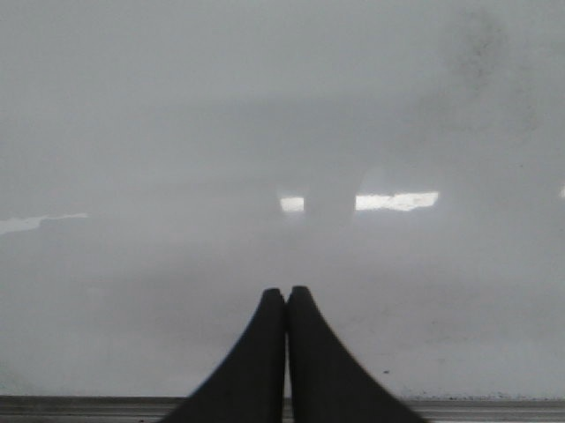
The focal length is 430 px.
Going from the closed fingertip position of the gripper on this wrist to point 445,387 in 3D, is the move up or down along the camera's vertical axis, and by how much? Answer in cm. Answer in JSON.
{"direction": "down", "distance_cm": 4.8}

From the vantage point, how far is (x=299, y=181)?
0.188 meters

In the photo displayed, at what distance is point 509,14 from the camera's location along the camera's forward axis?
0.175 metres

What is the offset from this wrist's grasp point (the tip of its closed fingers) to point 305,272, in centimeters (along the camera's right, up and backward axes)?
(0.8, 0.1, -7.4)

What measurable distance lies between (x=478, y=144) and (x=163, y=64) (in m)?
0.138

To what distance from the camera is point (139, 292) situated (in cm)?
19.8

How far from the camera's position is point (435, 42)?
0.179 meters

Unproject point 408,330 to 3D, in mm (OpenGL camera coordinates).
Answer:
(53, -56, -188)

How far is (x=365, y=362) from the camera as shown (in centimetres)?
19.2

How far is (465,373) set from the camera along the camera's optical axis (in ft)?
0.614

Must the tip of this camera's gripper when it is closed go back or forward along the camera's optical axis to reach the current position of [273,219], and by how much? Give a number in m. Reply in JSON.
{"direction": "forward", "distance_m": 0.073}

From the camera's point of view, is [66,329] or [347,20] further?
[66,329]

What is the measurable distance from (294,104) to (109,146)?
8.5cm

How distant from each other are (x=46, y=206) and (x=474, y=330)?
0.649 ft

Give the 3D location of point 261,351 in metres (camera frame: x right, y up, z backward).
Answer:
(-0.005, -0.028, -0.082)

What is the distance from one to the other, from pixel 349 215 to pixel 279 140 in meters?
0.045

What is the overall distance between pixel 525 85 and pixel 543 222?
5.7 cm

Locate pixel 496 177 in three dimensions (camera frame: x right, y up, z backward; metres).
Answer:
(0.087, 0.010, -0.181)

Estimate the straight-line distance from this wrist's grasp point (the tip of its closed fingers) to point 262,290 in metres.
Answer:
0.077

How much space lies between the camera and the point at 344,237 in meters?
0.188

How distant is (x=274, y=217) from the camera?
0.624ft

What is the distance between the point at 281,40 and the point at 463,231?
0.112 metres

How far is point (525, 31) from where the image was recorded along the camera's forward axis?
6.89 inches
